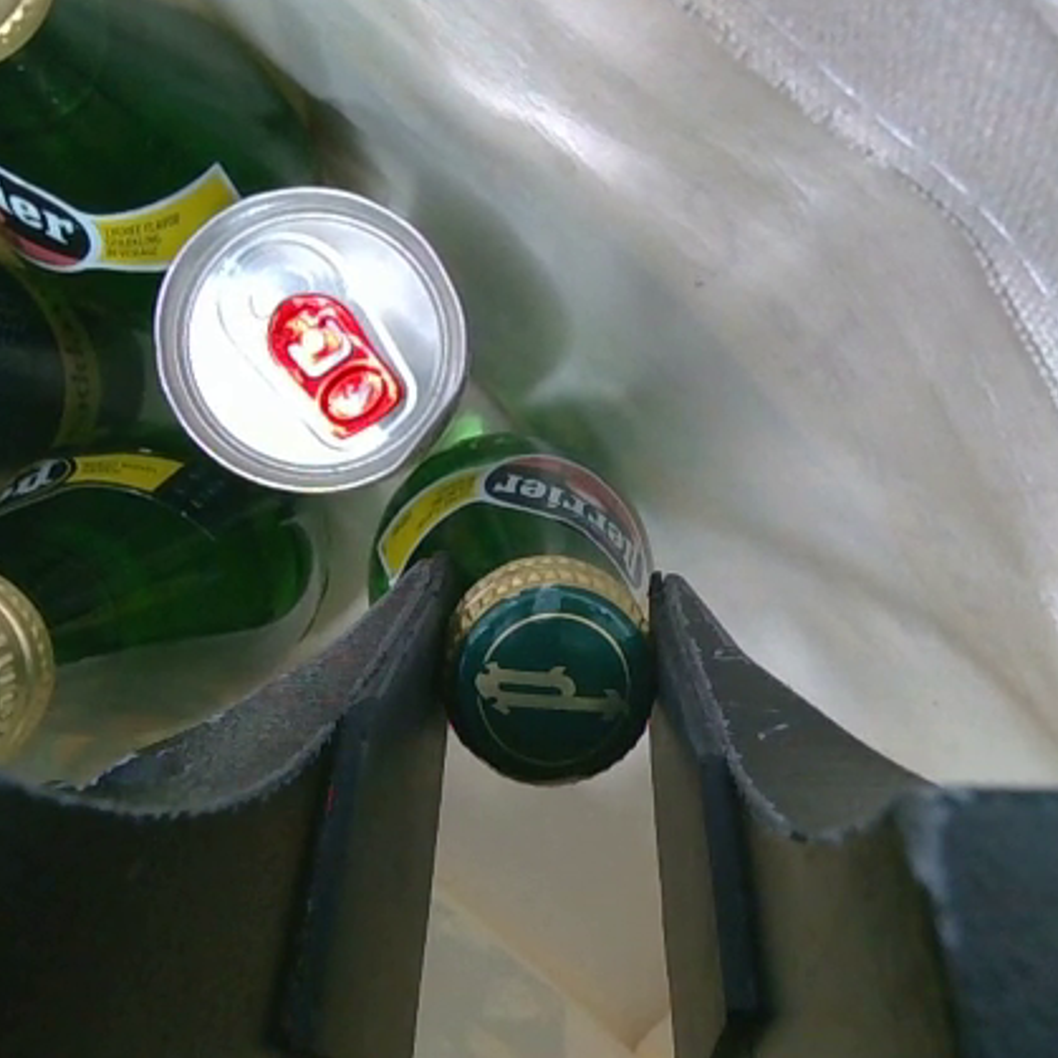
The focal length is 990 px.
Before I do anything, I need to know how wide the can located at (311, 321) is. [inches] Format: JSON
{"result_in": 2.0}

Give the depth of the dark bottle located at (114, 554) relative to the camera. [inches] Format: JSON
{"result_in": 6.4}

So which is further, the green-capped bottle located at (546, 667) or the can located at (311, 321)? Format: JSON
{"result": "can"}

